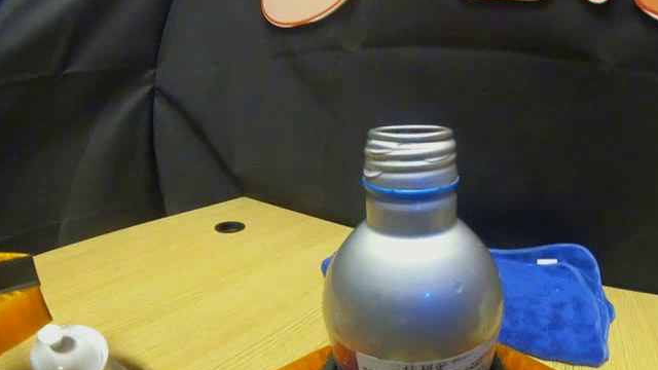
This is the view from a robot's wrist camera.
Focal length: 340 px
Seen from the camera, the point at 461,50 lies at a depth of 33.9 cm.
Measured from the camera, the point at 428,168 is 8.1 cm away.
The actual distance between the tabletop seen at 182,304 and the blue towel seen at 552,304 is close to 41.1 cm.
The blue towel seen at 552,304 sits 25.8 cm from the camera.
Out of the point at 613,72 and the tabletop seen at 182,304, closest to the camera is the point at 613,72.
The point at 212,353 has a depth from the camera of 26.0 cm.
